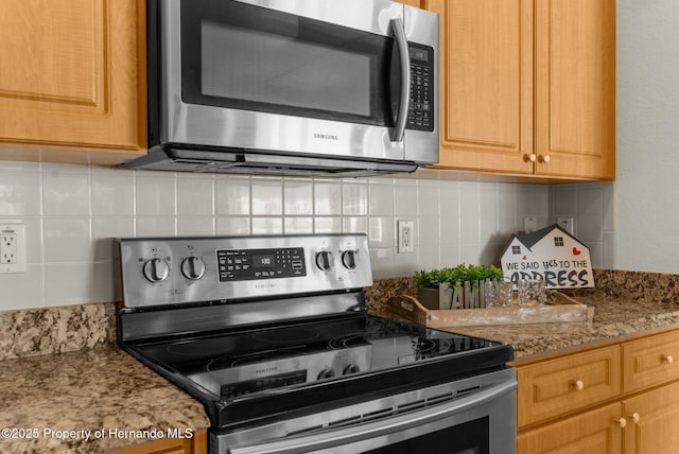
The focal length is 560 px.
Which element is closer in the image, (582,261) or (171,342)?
(171,342)

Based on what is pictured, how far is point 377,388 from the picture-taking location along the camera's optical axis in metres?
1.09

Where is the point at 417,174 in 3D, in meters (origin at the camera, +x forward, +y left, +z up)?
(1.83, -0.25, 0.17)

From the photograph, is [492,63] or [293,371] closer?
[293,371]

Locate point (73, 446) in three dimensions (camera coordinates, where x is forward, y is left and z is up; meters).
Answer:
(0.81, 0.38, -0.32)

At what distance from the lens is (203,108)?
46.1 inches

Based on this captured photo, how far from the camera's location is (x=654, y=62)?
2.06 meters

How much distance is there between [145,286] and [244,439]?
59 cm

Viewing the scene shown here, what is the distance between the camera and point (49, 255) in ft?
4.44

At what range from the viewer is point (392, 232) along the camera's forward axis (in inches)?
76.4

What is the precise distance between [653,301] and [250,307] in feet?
4.84

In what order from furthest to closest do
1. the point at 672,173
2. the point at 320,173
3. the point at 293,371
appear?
the point at 672,173 > the point at 320,173 > the point at 293,371

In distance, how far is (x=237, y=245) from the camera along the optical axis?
1.53m

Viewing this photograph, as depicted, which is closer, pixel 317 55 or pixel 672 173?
pixel 317 55

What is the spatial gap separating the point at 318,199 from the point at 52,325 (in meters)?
0.82

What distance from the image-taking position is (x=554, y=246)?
7.26 feet

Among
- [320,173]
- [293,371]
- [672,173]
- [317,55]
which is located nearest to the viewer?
[293,371]

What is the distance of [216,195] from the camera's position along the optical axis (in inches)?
62.3

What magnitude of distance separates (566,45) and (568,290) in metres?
0.94

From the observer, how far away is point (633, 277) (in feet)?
6.97

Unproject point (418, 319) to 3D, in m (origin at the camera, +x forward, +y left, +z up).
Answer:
(1.66, -0.23, -0.27)

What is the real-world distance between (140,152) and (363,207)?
2.82ft

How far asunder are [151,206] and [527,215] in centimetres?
154
